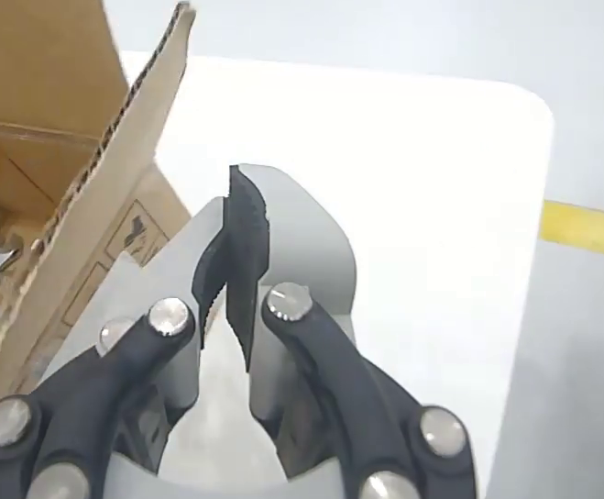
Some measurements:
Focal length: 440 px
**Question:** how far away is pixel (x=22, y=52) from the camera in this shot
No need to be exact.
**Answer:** 20 cm.

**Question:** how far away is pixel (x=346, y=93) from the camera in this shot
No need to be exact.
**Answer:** 44 cm.

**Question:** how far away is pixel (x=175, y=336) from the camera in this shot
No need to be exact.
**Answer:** 8 cm.

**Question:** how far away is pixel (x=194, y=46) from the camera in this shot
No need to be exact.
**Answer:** 151 cm.

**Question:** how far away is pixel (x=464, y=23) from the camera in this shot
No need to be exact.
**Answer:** 133 cm.

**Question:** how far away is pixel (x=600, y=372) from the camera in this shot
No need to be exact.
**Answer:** 85 cm.

